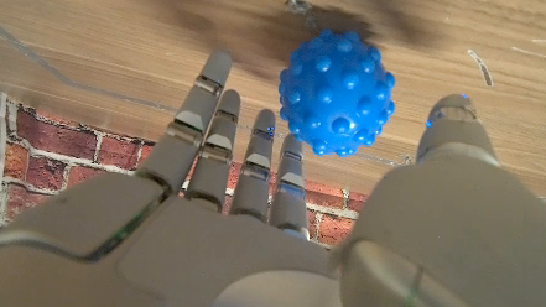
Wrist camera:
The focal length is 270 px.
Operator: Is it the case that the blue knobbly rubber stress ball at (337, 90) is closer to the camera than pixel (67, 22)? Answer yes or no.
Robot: Yes
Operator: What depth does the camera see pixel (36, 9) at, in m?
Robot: 0.197 metres
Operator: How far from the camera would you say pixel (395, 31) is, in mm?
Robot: 139 millimetres
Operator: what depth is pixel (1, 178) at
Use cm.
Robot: 45.2 centimetres
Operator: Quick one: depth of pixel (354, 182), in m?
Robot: 0.506 metres
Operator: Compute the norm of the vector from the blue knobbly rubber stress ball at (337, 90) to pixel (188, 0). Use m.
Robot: 0.098 metres
